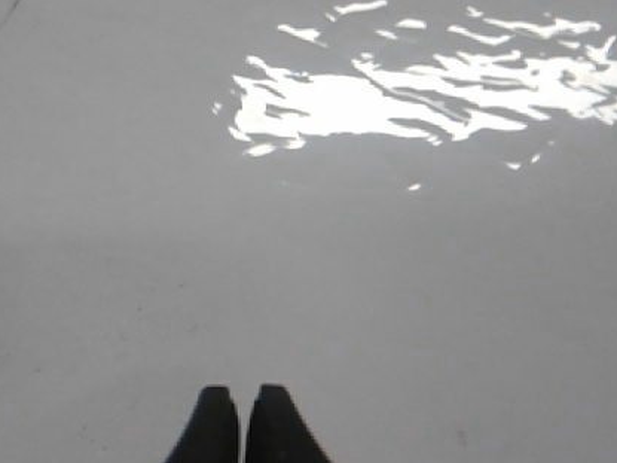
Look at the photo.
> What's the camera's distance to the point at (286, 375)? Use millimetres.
173
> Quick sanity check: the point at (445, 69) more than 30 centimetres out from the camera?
no
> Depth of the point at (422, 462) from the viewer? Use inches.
6.7
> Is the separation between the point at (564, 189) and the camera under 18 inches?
yes
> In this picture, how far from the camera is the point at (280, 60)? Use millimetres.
191
